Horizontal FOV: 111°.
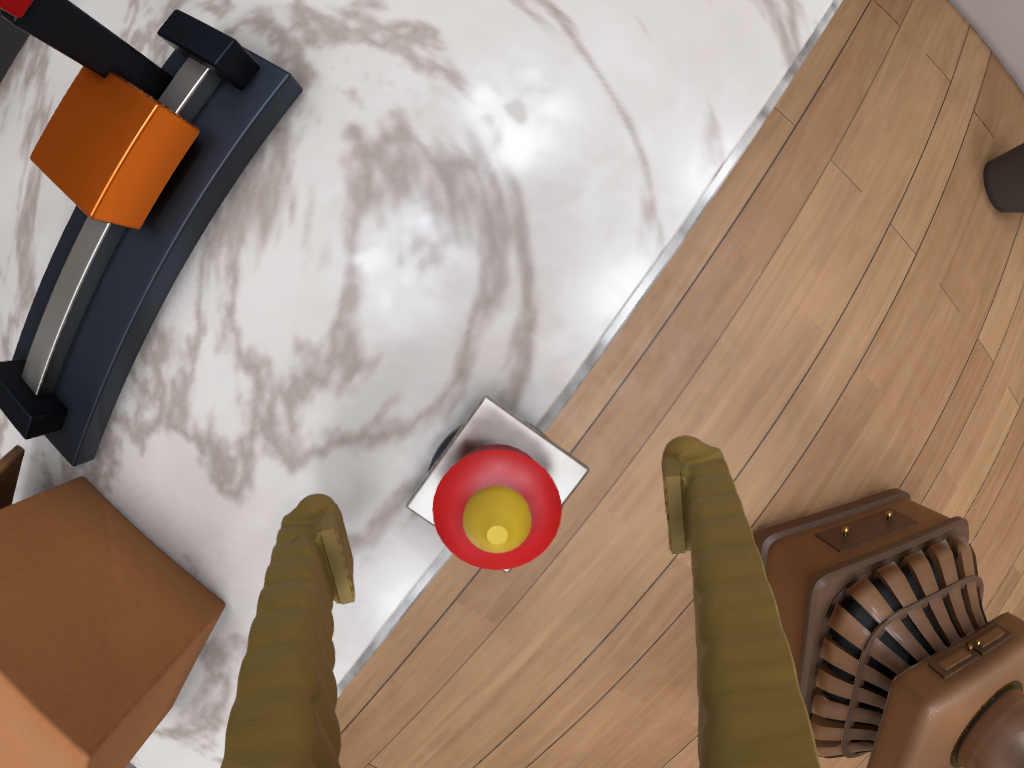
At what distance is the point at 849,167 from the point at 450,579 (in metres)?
1.512

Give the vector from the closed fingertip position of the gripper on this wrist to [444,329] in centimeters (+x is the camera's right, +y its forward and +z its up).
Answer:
(-3.0, 3.1, 8.3)

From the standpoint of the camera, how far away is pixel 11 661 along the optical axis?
0.418 feet

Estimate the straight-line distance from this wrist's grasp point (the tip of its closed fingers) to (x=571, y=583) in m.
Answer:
1.110

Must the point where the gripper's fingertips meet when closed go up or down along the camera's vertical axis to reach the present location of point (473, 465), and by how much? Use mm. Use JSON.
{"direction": "up", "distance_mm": 22}

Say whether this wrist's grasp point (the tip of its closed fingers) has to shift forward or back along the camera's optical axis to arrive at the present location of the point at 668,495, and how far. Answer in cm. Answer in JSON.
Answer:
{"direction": "back", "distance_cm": 4.0}

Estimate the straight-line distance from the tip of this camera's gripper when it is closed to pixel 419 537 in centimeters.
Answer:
6.8

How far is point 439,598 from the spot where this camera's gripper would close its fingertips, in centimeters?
112.5

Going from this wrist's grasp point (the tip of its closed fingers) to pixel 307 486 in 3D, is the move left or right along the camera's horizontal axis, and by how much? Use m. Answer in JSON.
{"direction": "left", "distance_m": 0.106}

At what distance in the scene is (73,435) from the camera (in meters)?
0.235

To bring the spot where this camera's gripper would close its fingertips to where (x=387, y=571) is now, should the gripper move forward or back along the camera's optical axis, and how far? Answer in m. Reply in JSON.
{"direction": "forward", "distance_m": 0.044}

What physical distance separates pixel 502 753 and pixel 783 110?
6.439ft

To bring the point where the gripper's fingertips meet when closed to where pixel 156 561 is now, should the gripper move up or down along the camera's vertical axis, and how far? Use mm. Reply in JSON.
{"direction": "down", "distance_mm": 50}

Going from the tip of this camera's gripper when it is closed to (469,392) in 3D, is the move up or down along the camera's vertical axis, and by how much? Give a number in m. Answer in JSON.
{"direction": "up", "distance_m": 0.052}

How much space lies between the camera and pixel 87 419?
235mm

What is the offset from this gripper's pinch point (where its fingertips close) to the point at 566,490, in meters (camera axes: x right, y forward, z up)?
(0.030, 0.028, 0.004)

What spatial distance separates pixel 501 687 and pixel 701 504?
4.461 ft

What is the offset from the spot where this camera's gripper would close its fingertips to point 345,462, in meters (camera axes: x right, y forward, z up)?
(-0.083, 0.037, 0.015)

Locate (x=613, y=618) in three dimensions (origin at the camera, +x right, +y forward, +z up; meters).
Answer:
(0.262, 1.251, -0.605)

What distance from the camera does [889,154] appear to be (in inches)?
44.91
